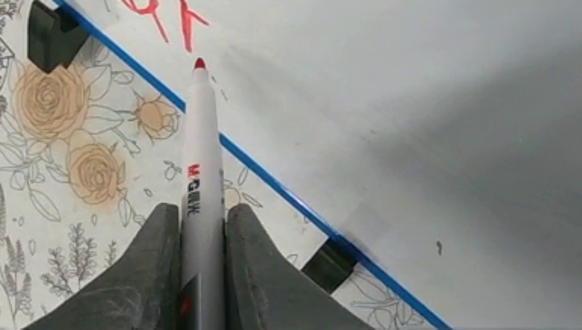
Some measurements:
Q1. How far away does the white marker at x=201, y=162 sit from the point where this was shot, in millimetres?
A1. 153

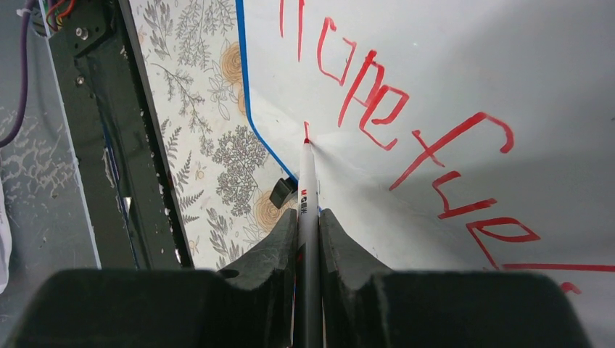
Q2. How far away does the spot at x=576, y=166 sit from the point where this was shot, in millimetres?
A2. 76

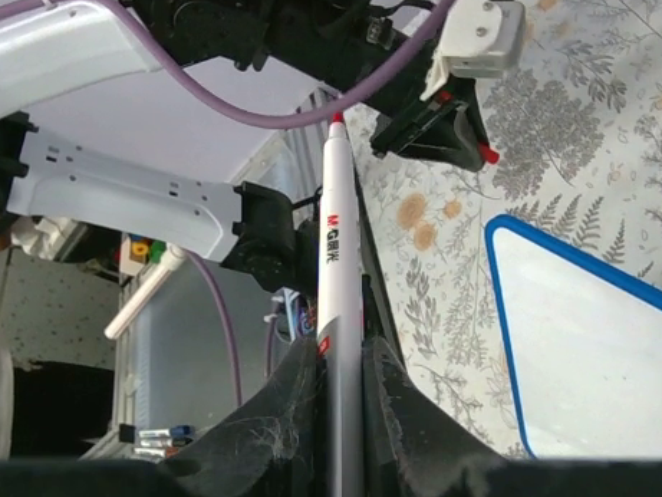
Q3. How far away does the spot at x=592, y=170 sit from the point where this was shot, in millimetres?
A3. 498

